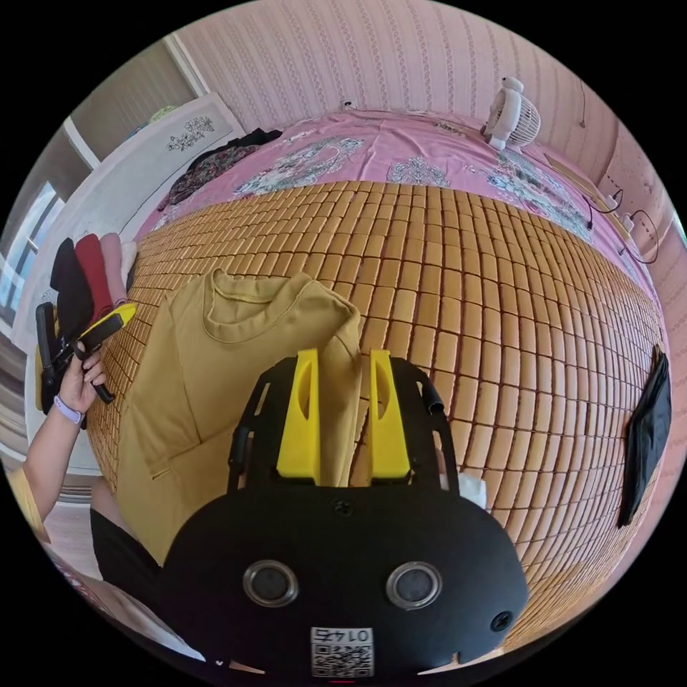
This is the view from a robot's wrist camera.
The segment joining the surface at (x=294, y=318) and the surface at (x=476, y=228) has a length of 28.8 cm.
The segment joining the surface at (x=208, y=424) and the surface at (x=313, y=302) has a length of 19.7 cm.
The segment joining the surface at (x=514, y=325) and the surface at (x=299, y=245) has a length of 29.8 cm.
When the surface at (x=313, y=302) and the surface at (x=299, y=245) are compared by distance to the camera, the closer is the surface at (x=313, y=302).
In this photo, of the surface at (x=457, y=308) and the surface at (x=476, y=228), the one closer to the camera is the surface at (x=457, y=308).
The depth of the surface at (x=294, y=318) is 22.5 cm.
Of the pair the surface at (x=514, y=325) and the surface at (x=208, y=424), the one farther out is the surface at (x=208, y=424).
